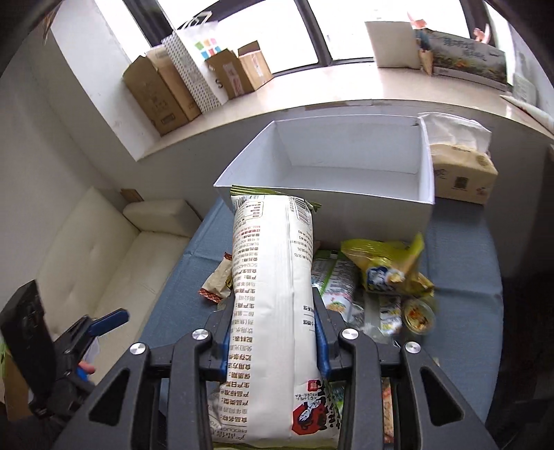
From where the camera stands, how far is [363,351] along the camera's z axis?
6.5 cm

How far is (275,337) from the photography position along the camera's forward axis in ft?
0.27

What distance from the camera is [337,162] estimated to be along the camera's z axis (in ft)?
1.33

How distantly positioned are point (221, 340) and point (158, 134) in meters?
1.06

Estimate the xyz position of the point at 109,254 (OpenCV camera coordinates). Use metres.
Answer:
(-0.979, 0.087, 1.004)

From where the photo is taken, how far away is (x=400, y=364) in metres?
0.06

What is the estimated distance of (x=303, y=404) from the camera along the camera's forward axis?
2.58 inches

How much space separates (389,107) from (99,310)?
59.97 inches

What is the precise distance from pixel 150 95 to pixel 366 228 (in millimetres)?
946

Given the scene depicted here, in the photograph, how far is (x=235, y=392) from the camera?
0.07 m

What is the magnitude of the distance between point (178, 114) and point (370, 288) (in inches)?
35.22

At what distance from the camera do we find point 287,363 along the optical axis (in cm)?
7.5

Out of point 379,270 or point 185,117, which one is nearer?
point 379,270

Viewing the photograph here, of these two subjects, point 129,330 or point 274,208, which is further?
point 129,330

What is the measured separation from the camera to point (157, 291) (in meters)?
0.79

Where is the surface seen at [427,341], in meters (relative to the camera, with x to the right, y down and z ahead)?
(0.181, 0.119, 0.179)

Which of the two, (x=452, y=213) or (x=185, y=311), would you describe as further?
(x=185, y=311)
